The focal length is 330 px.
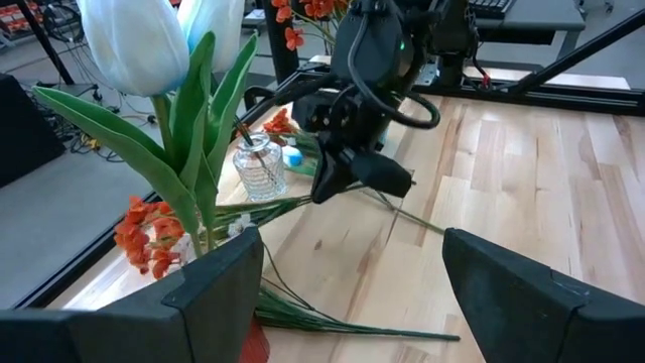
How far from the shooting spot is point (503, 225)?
43.8 centimetres

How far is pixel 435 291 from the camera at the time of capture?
37.5 centimetres

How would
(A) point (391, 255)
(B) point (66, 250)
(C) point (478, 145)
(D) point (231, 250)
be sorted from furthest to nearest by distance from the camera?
1. (B) point (66, 250)
2. (C) point (478, 145)
3. (A) point (391, 255)
4. (D) point (231, 250)

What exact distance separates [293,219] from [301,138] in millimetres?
182

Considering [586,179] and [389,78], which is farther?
[586,179]

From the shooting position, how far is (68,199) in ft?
6.44

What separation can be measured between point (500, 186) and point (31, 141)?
2817mm

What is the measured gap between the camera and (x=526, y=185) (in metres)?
0.49

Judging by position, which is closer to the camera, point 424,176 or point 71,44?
point 424,176

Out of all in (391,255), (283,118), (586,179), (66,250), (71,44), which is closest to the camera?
(391,255)

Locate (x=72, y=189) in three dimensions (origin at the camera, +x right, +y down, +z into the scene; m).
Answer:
(-1.599, 0.028, 2.038)

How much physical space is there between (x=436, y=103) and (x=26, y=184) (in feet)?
8.58

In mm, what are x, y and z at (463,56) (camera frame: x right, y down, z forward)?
(289, -268, 682)

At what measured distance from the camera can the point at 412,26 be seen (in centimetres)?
31.3

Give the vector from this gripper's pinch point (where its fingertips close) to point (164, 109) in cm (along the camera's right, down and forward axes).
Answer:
(-8.4, -5.4, 4.0)

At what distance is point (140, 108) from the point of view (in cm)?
278.9

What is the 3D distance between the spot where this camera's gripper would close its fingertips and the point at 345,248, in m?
0.33

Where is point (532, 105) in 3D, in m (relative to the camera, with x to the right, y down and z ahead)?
(0.425, -0.162, 0.664)

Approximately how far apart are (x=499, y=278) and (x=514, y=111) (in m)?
0.69

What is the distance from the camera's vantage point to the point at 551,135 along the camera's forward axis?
0.58 meters

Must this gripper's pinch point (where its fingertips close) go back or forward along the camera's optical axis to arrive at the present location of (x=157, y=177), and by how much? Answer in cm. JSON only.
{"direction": "forward", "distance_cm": 4.9}

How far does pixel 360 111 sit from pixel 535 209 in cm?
30.2

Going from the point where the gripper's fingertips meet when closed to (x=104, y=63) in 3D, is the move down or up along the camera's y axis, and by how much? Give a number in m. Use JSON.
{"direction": "up", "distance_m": 0.064}

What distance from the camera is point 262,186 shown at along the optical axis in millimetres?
492

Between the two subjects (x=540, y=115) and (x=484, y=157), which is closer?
(x=484, y=157)

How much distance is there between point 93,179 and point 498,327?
2.53 m

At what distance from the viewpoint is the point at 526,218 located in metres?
0.44
